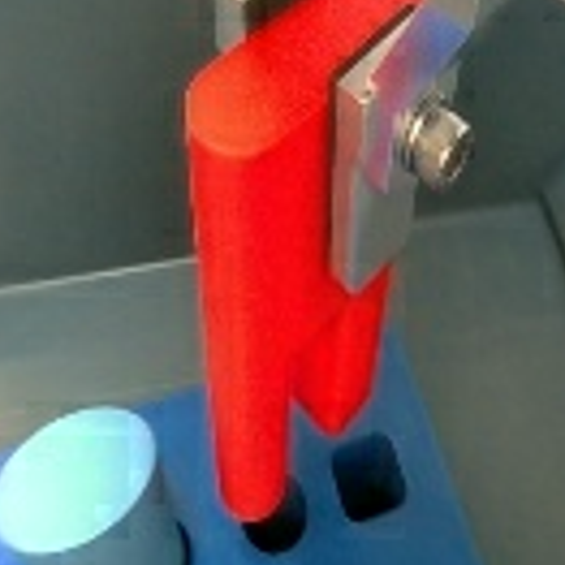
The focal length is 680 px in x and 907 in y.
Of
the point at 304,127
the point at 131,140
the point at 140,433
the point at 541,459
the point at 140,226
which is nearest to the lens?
the point at 304,127

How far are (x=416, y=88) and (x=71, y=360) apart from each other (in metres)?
0.23

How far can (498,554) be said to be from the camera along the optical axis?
26.2 cm

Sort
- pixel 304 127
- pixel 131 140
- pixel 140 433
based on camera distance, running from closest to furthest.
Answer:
1. pixel 304 127
2. pixel 140 433
3. pixel 131 140

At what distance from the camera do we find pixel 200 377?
0.994ft

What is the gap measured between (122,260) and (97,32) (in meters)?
0.09

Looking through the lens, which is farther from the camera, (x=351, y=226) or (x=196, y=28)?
(x=196, y=28)

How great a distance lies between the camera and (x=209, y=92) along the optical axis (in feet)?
0.41

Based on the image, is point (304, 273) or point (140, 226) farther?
point (140, 226)

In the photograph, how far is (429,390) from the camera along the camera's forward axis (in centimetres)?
29.9

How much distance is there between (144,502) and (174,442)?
0.06 metres

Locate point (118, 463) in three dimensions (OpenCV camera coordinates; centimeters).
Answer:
(-4.2, 3.5, 17.3)

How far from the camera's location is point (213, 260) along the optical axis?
13.3 centimetres

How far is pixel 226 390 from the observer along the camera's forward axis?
0.15m

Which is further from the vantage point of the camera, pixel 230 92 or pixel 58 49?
pixel 58 49

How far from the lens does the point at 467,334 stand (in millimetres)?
313

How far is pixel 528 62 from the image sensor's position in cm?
31.4

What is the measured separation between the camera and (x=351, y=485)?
0.24m

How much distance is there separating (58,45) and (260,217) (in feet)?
0.62

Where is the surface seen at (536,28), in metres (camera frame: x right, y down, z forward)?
(0.115, -0.086, 0.306)

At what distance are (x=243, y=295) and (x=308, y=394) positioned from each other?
57 mm

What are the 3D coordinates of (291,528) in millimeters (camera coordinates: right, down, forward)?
(3, 65, 232)

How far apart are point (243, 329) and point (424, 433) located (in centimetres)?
11.3
